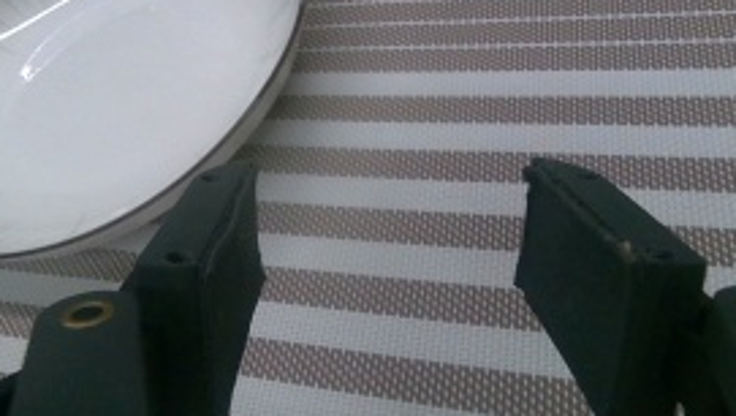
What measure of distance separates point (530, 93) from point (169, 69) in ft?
0.484

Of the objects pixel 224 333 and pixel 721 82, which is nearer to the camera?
pixel 224 333

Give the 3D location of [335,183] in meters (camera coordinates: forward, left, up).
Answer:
(0.202, 0.011, 0.009)

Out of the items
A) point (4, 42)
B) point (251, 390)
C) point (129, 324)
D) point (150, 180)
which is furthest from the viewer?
point (4, 42)

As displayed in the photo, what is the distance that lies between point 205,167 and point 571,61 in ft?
0.427

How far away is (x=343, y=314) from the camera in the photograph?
0.179 metres

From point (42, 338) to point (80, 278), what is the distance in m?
0.157

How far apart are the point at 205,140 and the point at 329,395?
10.7cm

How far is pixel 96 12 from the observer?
0.267 m

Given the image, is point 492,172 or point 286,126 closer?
point 492,172

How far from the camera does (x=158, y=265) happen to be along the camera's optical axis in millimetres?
70

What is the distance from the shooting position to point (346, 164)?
0.671ft

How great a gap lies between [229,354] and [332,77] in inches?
6.31

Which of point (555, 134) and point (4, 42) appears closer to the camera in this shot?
point (555, 134)

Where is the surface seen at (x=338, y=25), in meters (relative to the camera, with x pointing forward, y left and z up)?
(0.240, 0.013, 0.076)

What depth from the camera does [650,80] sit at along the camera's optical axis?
0.196 m

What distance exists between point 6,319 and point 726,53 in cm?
26.0

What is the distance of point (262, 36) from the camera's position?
0.758 feet

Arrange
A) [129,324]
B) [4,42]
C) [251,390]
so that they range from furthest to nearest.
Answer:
[4,42] → [251,390] → [129,324]

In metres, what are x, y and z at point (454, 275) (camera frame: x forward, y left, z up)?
(0.178, -0.025, -0.020)

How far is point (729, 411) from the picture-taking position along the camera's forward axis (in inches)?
2.65

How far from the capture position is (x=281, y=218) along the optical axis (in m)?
0.199

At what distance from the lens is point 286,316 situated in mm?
182
